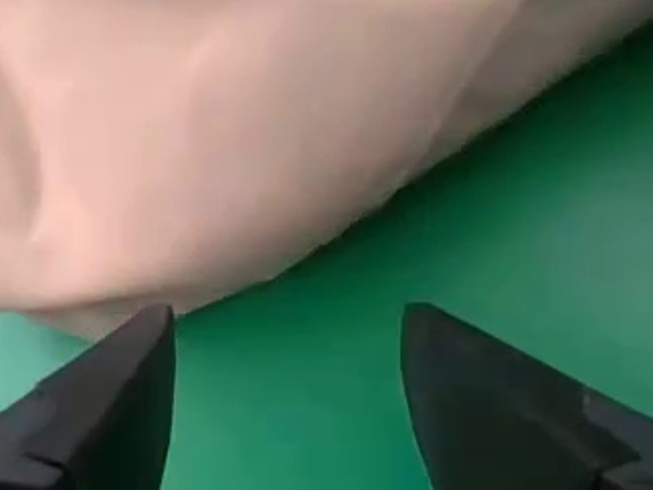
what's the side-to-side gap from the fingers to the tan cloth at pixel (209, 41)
1.7 centimetres to the left.

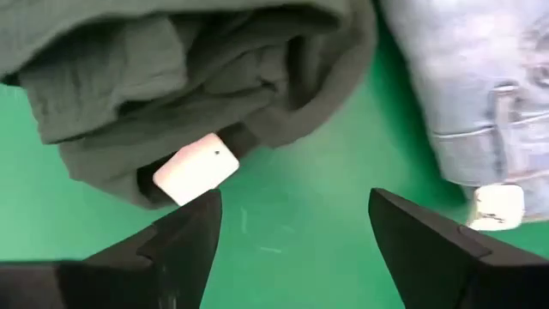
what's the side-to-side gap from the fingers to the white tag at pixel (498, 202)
14.6 centimetres to the right.

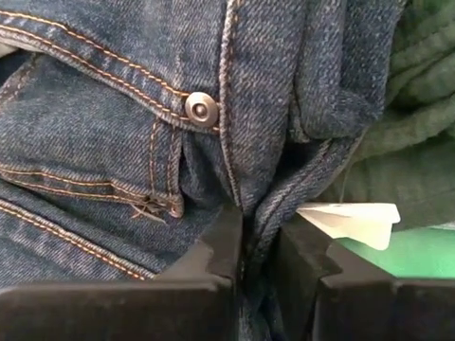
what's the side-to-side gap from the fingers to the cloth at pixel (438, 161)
6.8 centimetres to the right.

